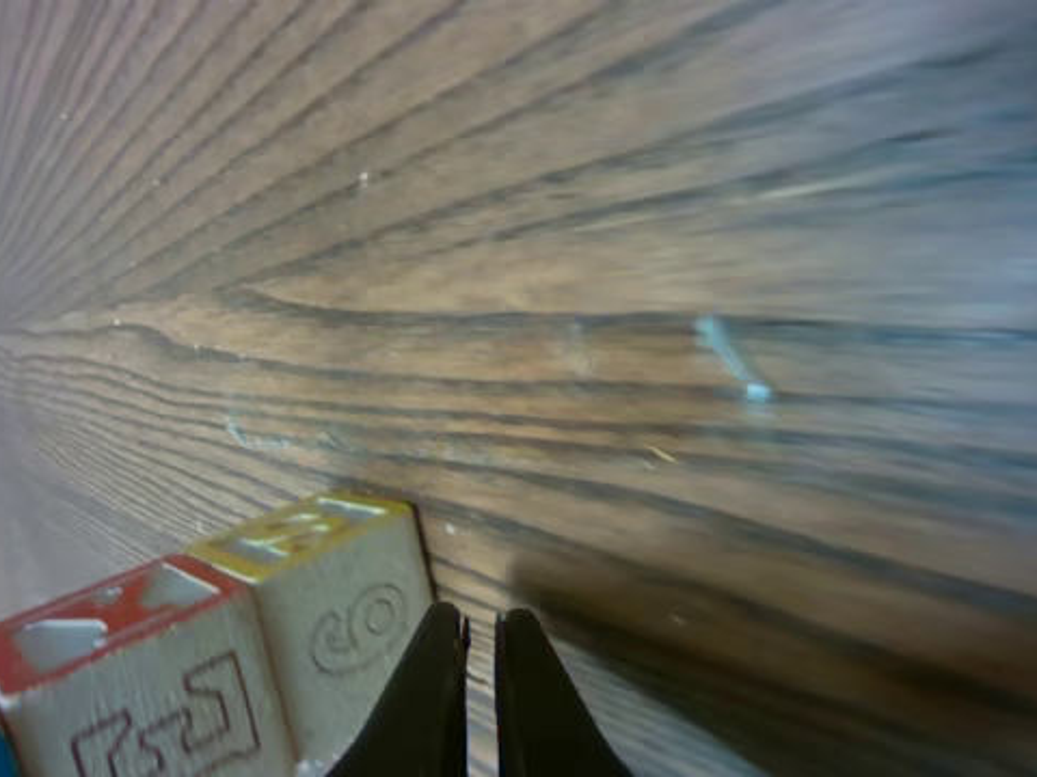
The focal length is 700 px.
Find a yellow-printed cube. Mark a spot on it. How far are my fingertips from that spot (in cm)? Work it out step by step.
Where the fingertips would meet: at (498, 642), depth ≈ 9.5 cm
Yellow-printed cube: at (325, 557), depth ≈ 10.5 cm
Forward = object depth − fingertip depth = 10.5 − 9.5 = 1.0 cm
Right of the fingertips ≈ -2.6 cm
Down from the fingertips ≈ -0.9 cm
Straight-line distance = √(forward² + right² + down²) = √(1.0² + (-2.6)² + (-0.9)²) = 2.9 cm
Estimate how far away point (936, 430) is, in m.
0.060
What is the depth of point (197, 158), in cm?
14.5
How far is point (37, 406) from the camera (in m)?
0.312
